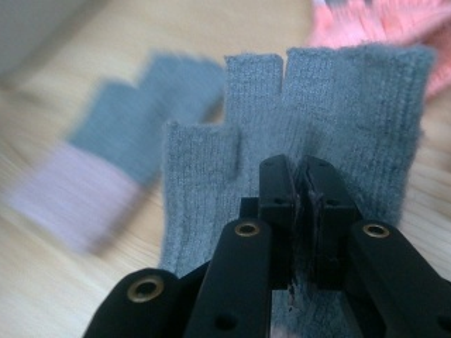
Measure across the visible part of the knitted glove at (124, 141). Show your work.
Physical size ≈ 14.9 cm
Edges: (47, 228), (196, 61)
Size in pixels = √((196 - 47)² + (228 - 61)²) = 224 px
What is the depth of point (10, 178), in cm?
22.6
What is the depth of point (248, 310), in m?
0.050
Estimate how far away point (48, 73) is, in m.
0.278
